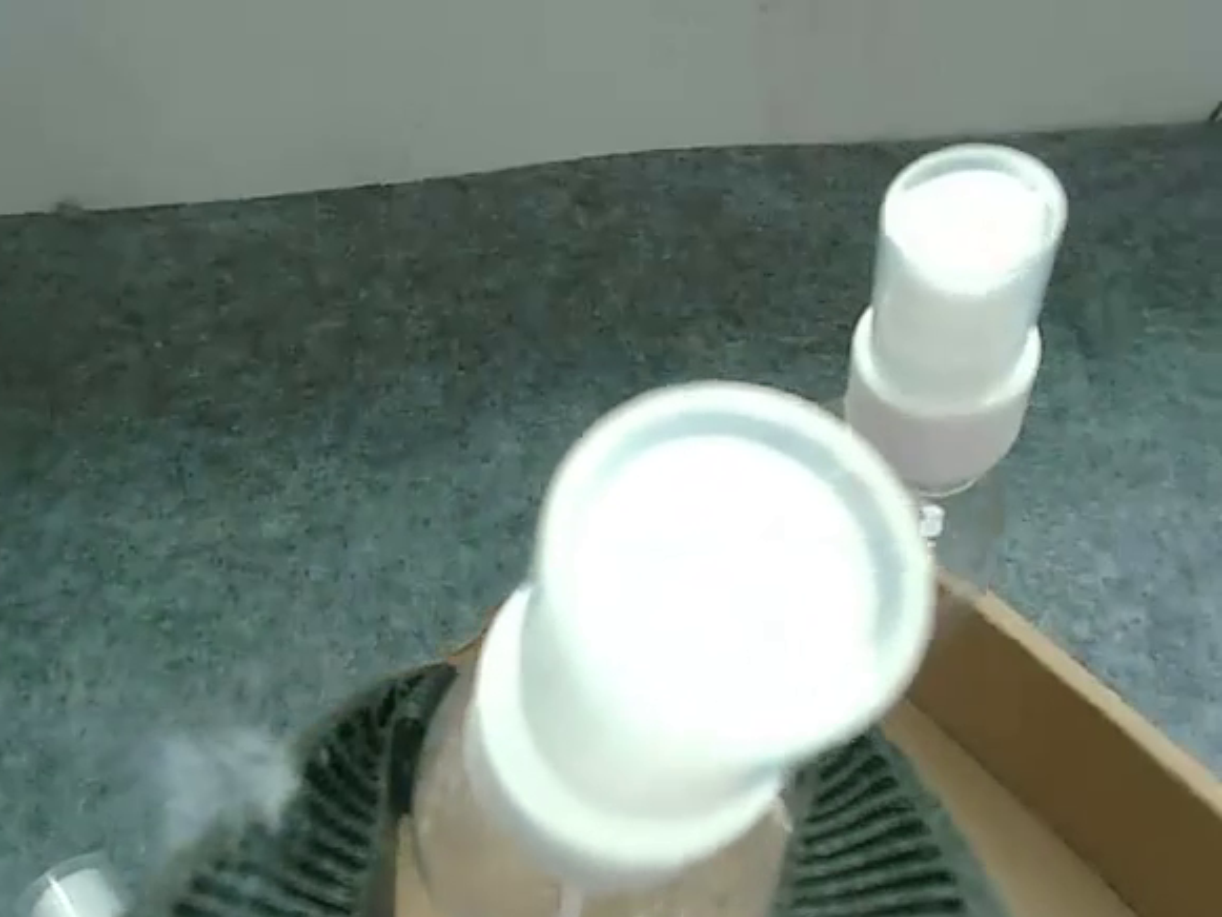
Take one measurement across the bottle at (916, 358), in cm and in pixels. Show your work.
True size ~ 2.2 cm
Edges: (853, 345), (1031, 384)
Size in the image = sqrt((1031 - 853)**2 + (384 - 345)**2) = 182 px
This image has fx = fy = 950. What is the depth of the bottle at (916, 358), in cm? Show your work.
Depth = focal length * true size / size in the image = 950 * 2.2 / 182 = 11.5 cm
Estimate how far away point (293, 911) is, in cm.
8.4
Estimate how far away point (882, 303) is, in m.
0.11
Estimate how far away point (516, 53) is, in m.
0.29
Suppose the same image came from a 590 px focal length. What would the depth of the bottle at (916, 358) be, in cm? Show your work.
Depth = focal length * true size / size in the image = 590 * 2.2 / 182 = 7.1 cm
